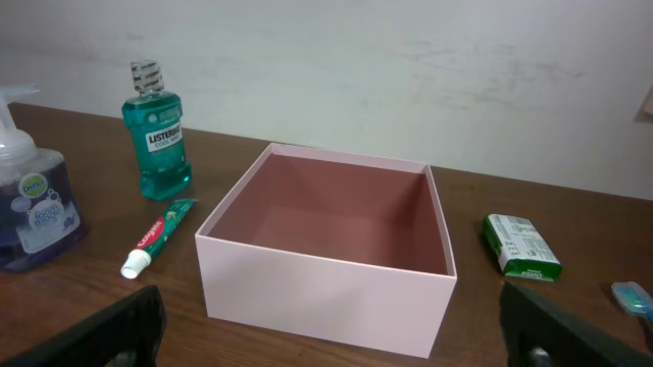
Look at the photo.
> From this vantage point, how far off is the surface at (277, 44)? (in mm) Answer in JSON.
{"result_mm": 579}
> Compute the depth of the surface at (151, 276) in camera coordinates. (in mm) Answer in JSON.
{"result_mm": 328}
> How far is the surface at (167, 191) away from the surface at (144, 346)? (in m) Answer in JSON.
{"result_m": 0.409}
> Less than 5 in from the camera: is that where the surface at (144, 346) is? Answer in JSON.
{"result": true}
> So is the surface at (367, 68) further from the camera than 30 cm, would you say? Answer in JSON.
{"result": true}
